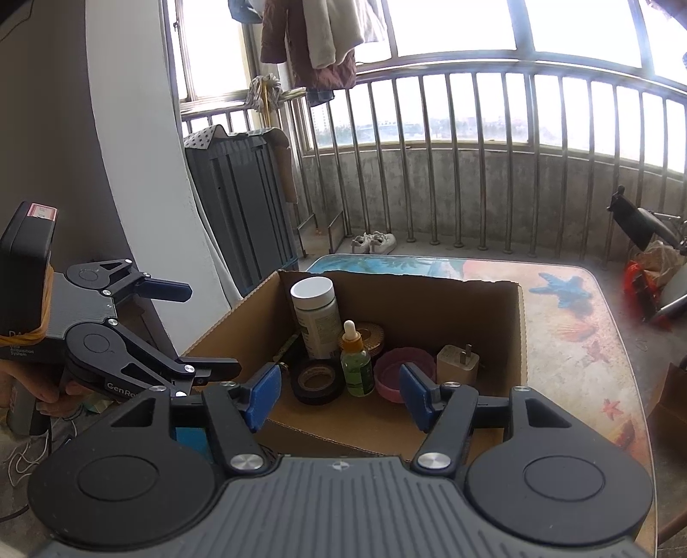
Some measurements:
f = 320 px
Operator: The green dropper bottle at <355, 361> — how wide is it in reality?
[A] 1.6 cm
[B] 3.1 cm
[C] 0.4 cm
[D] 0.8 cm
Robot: [B]
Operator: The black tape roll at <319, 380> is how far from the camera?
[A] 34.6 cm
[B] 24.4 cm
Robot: [A]
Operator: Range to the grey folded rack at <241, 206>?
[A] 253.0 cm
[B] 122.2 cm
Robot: [B]
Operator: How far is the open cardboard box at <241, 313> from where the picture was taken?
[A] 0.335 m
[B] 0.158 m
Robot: [A]
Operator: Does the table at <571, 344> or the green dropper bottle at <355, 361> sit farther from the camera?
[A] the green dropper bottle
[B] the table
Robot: [B]
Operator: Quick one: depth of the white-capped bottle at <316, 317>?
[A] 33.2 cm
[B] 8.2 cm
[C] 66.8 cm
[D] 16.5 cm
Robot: [A]
